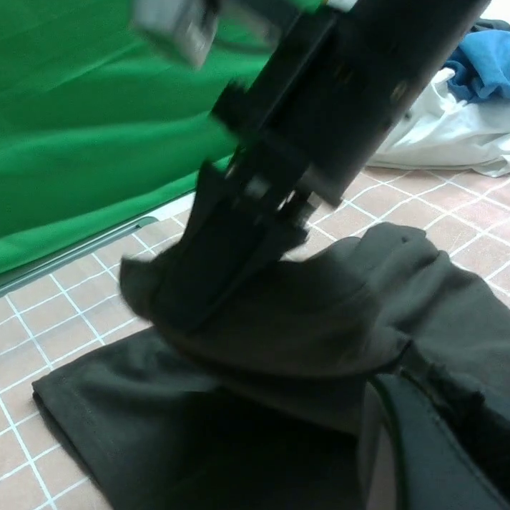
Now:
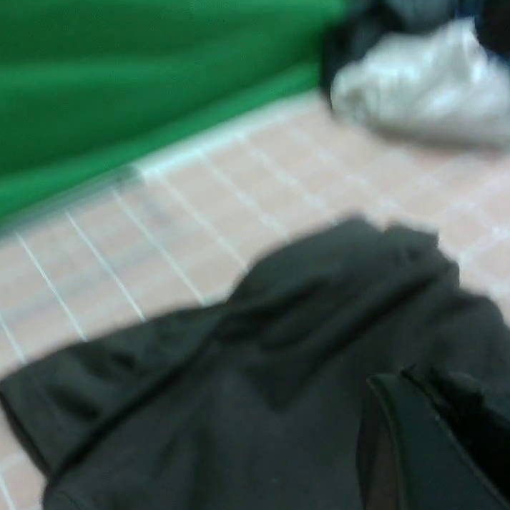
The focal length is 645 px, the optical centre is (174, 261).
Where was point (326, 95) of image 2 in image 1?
hidden
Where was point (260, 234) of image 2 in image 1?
hidden
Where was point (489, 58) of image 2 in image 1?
[458, 97]
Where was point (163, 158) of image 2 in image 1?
[175, 204]
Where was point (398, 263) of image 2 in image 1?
[378, 252]
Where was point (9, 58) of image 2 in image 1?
[37, 118]
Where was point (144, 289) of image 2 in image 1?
hidden
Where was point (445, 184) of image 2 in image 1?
[429, 204]
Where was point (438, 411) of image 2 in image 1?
on the gripper
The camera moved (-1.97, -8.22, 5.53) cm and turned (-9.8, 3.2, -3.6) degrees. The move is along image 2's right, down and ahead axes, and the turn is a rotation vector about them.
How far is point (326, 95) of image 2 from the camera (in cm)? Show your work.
In image 1: hidden, so can't triangulate
Depth ~ 68.1 cm
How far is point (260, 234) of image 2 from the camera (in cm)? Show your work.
In image 1: hidden, so can't triangulate
Depth ~ 55.2 cm
